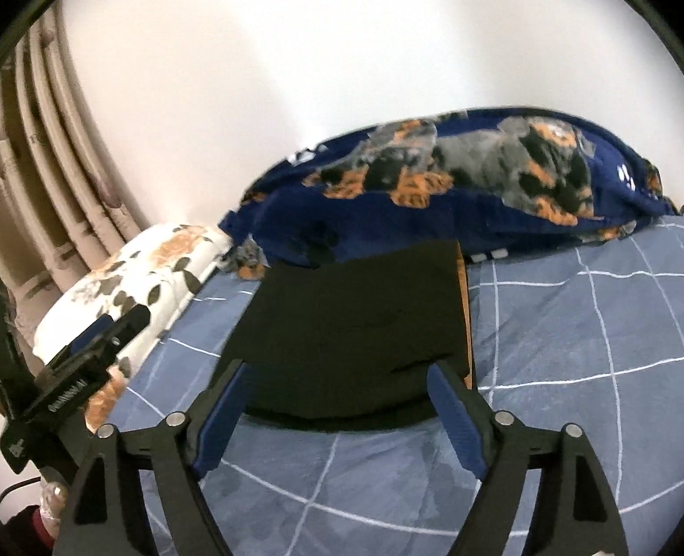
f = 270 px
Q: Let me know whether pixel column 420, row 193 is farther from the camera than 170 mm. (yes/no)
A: yes
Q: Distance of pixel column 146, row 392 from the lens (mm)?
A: roughly 342 mm
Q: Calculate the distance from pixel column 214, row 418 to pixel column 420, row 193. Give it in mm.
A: roughly 310 mm
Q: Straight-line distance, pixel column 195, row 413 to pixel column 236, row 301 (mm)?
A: roughly 407 mm
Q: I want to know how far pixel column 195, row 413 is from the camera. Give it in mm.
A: roughly 71 mm
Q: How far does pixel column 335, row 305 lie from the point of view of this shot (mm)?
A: roughly 295 mm
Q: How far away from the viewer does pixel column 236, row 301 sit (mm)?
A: roughly 454 mm
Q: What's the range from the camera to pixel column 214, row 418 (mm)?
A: roughly 71 mm
